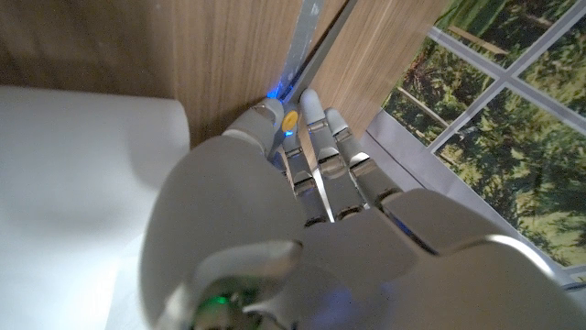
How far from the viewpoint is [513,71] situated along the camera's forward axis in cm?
25.3

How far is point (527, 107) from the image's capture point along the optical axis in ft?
0.826

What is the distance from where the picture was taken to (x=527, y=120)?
25.4 centimetres

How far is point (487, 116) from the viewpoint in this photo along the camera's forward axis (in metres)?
0.278

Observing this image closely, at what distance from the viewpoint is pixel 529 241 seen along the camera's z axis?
0.275 m

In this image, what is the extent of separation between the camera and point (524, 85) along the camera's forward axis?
250 millimetres

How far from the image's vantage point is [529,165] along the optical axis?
261 mm

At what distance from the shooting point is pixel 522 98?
25.3cm
